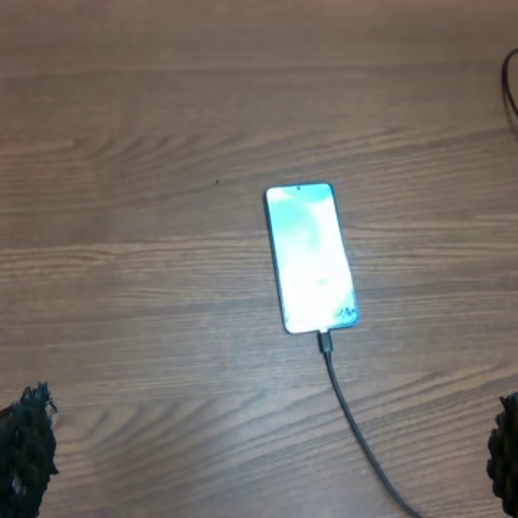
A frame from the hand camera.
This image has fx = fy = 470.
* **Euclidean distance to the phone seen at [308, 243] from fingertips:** 39.6 cm
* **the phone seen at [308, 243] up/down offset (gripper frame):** down 12.7 cm
